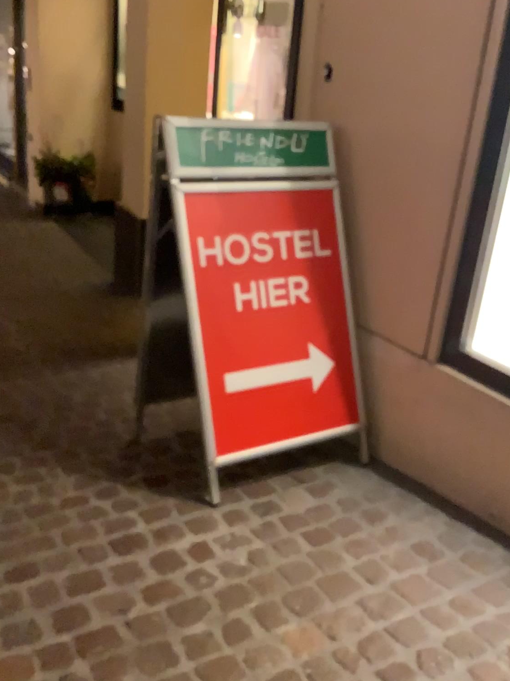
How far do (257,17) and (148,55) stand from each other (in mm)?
1372

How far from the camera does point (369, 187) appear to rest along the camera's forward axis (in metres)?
2.45

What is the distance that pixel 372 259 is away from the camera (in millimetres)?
2490

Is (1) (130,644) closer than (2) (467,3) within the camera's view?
Yes

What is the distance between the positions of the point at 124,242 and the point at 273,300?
251 cm

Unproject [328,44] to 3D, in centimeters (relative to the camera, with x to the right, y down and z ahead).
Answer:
(26, -104, 256)

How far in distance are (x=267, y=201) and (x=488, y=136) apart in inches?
27.8

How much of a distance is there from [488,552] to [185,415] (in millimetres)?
1274

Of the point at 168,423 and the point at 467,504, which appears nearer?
the point at 467,504

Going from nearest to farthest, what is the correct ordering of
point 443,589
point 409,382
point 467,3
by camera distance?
point 443,589 → point 467,3 → point 409,382

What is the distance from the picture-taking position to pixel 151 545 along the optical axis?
6.75ft

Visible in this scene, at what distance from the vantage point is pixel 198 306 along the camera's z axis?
222 centimetres

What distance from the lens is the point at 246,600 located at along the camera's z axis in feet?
6.02

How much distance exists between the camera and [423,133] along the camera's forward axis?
2.24 metres

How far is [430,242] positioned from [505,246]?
23cm

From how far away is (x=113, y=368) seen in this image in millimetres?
3335

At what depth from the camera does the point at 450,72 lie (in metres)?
2.12

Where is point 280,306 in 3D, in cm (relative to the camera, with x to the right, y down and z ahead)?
(8, -11, 239)

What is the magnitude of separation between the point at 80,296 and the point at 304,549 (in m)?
2.69

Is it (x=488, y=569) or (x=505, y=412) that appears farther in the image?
(x=505, y=412)

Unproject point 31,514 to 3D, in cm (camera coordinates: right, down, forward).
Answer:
(-66, 52, 218)

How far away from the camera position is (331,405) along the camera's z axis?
249 cm

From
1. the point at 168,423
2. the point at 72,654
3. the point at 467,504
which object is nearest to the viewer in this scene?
the point at 72,654
